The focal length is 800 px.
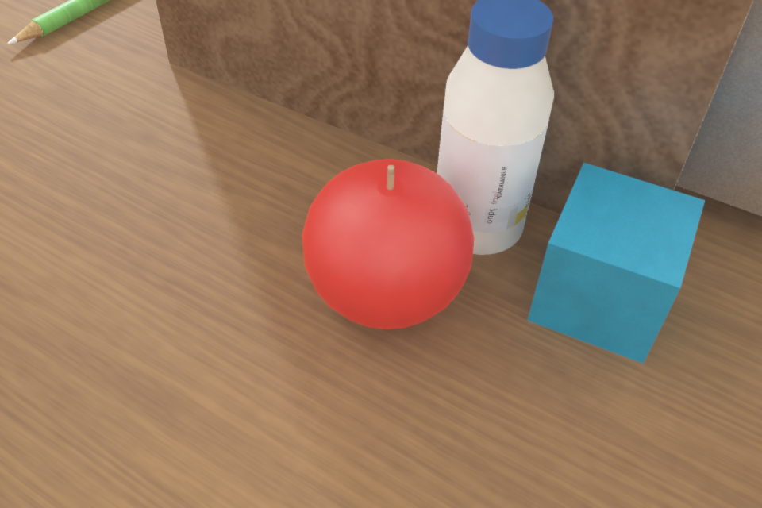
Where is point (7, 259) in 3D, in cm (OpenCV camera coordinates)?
(-16.6, 0.2, 35.4)

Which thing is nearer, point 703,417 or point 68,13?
point 703,417

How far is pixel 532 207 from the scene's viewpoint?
0.38 meters

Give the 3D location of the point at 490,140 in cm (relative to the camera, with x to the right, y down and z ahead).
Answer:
(4.3, -4.4, 31.1)

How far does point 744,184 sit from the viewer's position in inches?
13.80

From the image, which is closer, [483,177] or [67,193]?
[483,177]

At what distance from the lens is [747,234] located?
0.37m

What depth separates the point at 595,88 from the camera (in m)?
0.32

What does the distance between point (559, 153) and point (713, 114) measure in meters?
0.07

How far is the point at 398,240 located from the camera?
0.29 meters

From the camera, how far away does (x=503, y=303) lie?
343 millimetres

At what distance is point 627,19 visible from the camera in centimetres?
29.6

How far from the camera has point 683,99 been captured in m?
0.31

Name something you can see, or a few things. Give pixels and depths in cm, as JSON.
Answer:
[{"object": "block", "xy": [615, 261], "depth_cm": 29.5}]

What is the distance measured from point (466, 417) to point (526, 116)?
118 millimetres

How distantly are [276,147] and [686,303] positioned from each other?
0.21 meters

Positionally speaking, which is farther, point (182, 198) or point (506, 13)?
point (182, 198)

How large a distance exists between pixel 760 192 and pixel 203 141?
0.870ft
